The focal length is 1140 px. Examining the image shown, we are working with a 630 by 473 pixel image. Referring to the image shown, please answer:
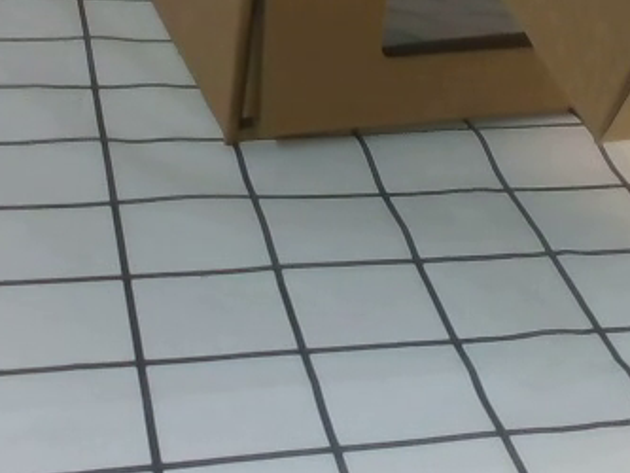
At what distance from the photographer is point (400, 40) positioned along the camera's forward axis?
1.275ft

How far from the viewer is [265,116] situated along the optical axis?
0.381 m

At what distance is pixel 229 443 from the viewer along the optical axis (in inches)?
11.26

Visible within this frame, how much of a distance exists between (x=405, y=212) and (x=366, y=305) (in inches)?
1.98

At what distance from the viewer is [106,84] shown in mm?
411

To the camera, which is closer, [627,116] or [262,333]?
[627,116]

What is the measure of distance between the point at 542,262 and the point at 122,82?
0.536ft

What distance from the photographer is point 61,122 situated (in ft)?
1.277

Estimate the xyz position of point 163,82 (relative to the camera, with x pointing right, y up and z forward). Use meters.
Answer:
(-0.055, 0.056, 0.417)

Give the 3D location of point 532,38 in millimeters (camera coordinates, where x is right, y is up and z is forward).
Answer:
(44, 40, 233)

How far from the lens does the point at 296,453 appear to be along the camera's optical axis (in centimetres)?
28.7

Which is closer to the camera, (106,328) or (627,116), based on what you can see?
(627,116)

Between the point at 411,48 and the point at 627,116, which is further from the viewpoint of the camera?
the point at 411,48

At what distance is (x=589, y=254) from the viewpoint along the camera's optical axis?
0.369 m

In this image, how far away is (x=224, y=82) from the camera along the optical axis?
38.4 cm

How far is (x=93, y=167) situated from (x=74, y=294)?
0.062 metres

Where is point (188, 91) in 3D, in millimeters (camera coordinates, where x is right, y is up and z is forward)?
(-46, 52, 415)

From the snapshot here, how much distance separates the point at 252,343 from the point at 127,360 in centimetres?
3.5

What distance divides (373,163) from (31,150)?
0.376 feet

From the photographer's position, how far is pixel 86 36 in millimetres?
437

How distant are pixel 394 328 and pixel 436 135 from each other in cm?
10.7
